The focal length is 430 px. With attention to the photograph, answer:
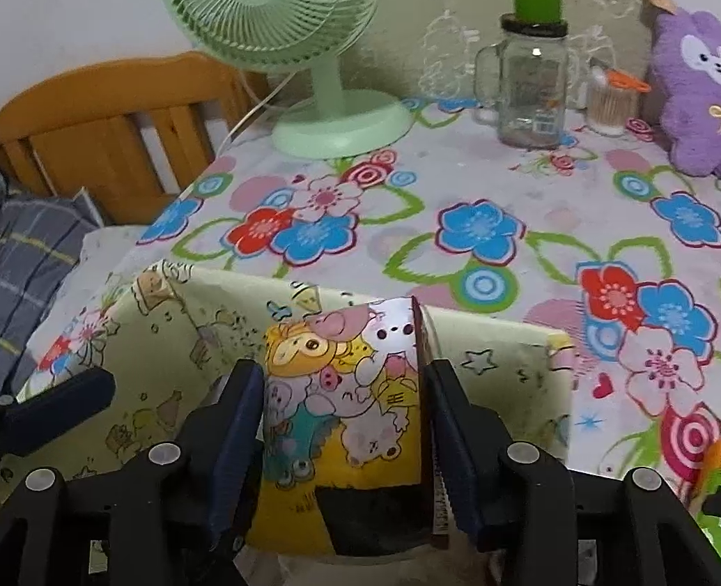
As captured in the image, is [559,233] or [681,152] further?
[681,152]

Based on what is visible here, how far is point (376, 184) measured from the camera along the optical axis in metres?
0.41

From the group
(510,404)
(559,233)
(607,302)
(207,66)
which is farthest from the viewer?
(207,66)

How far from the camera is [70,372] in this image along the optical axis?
0.515 feet

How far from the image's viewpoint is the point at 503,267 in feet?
1.02

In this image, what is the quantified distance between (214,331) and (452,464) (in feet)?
0.54

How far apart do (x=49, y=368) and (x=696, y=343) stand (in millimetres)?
498

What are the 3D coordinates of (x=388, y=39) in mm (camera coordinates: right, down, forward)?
(41, -344, 512)

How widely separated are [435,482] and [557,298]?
22.2cm

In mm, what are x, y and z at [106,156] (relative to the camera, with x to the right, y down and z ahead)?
(-531, -279, 752)

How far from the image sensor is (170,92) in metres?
0.61

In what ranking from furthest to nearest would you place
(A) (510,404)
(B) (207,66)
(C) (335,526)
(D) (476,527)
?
(B) (207,66)
(A) (510,404)
(C) (335,526)
(D) (476,527)

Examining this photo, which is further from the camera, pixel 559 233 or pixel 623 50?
pixel 623 50

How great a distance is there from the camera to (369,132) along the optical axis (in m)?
0.46

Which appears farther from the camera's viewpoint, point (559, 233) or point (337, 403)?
point (559, 233)

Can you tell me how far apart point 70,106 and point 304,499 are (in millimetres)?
914

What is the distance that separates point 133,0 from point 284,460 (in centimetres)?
75.7

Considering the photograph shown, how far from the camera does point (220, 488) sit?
0.07 metres

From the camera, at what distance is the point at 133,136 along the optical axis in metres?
0.71

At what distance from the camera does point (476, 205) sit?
1.201 feet

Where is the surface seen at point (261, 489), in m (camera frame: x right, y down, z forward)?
(-0.026, 0.053, 0.104)

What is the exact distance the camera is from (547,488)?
0.07 m

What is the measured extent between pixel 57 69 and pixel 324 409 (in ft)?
3.12
